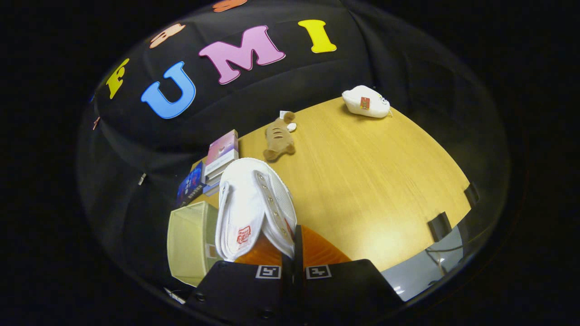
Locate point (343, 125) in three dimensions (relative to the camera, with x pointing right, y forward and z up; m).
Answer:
(0.191, 0.526, 0.192)

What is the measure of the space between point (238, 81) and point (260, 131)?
1.053ft

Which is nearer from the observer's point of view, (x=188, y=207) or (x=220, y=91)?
(x=188, y=207)

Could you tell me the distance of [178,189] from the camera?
2.009ft

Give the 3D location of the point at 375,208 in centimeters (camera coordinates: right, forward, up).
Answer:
(19.8, 30.9, -11.0)

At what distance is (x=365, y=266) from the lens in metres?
0.057

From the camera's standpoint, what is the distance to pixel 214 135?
28.84 inches

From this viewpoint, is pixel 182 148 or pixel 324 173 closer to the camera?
pixel 324 173

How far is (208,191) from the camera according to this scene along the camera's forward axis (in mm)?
536

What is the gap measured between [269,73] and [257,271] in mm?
768

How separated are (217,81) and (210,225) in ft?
2.228

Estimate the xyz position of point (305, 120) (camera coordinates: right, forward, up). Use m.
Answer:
(0.053, 0.635, 0.249)

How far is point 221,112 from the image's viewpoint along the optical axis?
644mm

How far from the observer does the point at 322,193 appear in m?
0.394

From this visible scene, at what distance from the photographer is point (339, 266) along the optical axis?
0.062m

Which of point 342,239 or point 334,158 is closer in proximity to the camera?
point 342,239

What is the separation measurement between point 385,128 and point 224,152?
61.5 cm

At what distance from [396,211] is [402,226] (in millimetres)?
47

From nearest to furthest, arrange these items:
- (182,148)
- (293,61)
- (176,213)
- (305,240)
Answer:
(305,240)
(176,213)
(293,61)
(182,148)

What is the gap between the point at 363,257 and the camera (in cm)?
24.7

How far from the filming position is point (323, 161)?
0.458 meters

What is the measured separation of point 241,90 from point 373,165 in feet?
2.184

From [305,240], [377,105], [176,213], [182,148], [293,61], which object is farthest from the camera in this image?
[182,148]
